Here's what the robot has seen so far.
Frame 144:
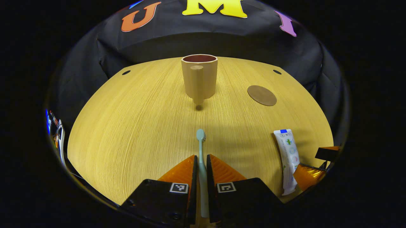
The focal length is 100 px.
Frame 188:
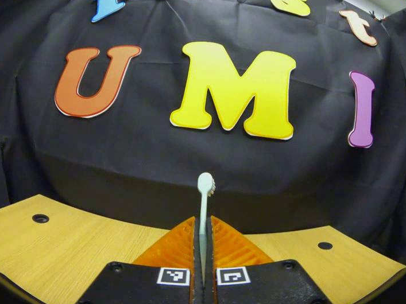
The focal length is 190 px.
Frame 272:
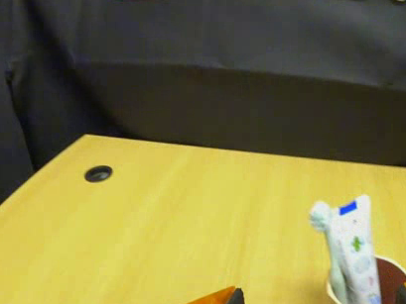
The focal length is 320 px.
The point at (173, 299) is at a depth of 317 mm.
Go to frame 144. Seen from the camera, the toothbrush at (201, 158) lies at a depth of 145 mm.
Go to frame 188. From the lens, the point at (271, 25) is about 437 mm away.
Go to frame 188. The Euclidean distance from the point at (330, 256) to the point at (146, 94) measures 685 mm.
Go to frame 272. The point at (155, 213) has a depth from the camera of 460 mm.
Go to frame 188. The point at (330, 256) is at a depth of 316 mm.
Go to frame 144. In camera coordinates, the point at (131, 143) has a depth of 165 mm.
